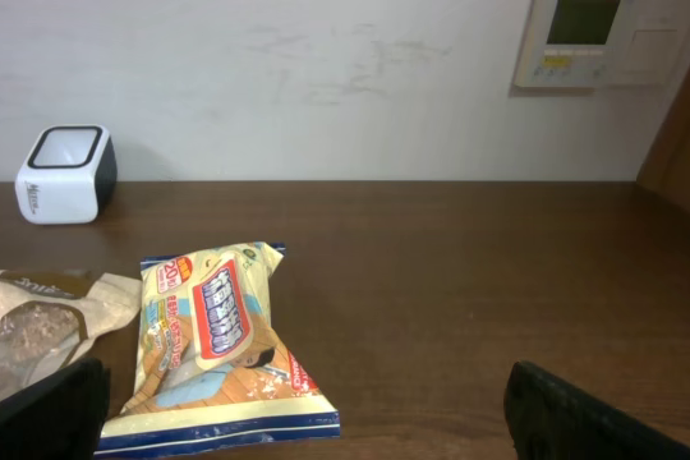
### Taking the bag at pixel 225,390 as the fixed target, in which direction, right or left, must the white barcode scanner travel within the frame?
right

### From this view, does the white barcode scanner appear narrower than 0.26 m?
yes

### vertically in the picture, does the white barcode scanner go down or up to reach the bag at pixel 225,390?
down

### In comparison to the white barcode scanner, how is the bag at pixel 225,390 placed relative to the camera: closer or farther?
closer

